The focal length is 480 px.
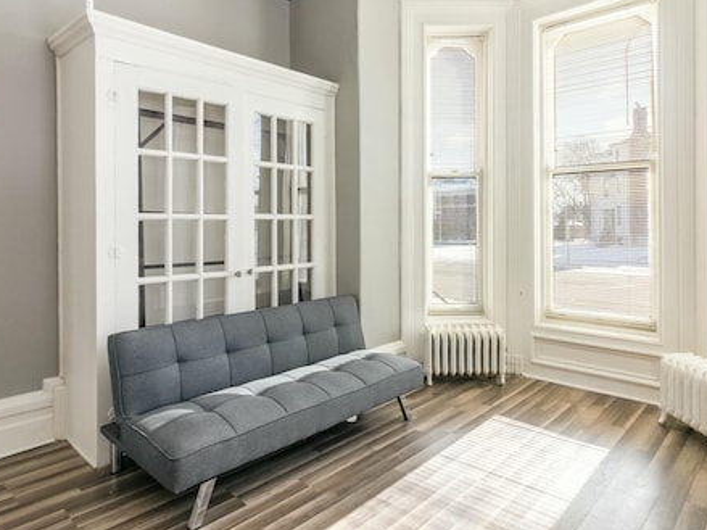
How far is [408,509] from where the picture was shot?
217 centimetres

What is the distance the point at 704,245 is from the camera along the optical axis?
298 cm

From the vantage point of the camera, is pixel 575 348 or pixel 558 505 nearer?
pixel 558 505

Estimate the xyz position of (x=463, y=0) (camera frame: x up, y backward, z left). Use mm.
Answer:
(2144, -3709, -889)

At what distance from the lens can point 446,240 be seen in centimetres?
398

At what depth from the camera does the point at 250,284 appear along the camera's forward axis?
3.11m

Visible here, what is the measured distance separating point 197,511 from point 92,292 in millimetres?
1195

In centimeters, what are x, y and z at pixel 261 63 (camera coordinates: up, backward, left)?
(131, -302, 59)

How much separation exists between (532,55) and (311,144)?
189cm

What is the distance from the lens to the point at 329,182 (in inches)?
141

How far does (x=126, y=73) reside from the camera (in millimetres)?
2488

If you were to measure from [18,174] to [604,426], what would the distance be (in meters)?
3.74

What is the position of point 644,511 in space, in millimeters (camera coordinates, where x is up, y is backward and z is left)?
(-1079, -2133, -1286)

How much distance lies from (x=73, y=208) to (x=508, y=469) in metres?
2.71

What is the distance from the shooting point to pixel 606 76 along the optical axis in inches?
136

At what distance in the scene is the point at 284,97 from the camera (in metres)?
3.24

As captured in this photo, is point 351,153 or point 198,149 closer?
point 198,149

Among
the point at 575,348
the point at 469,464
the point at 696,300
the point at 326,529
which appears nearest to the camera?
the point at 326,529

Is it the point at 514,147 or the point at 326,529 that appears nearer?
the point at 326,529

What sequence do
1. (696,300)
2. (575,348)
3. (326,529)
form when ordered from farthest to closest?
(575,348)
(696,300)
(326,529)

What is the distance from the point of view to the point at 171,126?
106 inches

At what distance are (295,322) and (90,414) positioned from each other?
118 centimetres

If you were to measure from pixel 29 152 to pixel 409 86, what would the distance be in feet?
8.57
